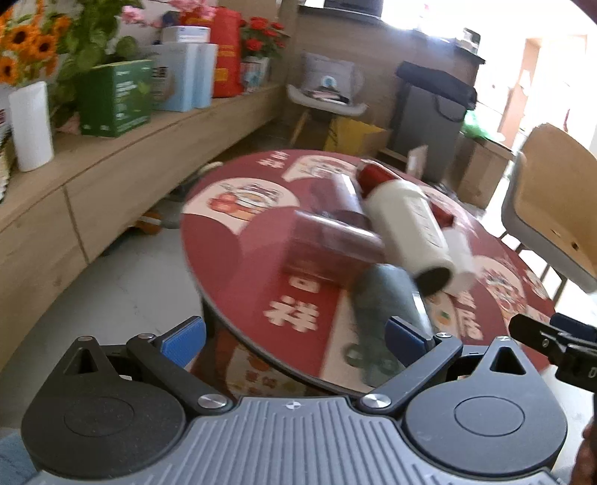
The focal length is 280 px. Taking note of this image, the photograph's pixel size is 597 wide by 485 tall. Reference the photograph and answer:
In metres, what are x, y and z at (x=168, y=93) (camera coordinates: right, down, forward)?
(-0.406, -0.513, 0.728)

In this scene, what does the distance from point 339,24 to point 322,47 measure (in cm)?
22.5

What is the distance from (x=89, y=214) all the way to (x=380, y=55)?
1915mm

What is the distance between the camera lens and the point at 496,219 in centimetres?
171.8

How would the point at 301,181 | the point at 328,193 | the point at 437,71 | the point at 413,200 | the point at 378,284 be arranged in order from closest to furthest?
the point at 378,284 < the point at 413,200 < the point at 328,193 < the point at 301,181 < the point at 437,71

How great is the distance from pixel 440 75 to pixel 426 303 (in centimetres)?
173.8

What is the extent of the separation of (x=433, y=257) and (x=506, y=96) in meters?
4.29

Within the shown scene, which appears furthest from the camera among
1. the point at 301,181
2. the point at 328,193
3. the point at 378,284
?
the point at 301,181

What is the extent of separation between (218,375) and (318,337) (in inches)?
18.54

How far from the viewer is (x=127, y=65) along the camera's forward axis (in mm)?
466

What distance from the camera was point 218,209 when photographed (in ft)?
1.22

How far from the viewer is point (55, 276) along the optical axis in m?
0.43

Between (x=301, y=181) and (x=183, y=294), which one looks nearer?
(x=301, y=181)

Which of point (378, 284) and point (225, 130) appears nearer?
point (378, 284)

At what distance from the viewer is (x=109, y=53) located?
1.757 feet

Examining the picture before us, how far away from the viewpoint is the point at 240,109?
116.1cm

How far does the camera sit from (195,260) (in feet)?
0.95

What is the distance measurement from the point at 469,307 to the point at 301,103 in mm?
1364

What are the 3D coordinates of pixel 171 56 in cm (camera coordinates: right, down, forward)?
(-38.2, -61.1, 64.7)

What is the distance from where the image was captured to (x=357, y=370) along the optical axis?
0.725ft

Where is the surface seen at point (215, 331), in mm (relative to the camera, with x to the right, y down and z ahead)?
(-209, 207, 695)

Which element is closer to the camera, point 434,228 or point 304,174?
point 434,228

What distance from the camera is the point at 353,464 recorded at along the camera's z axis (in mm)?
40
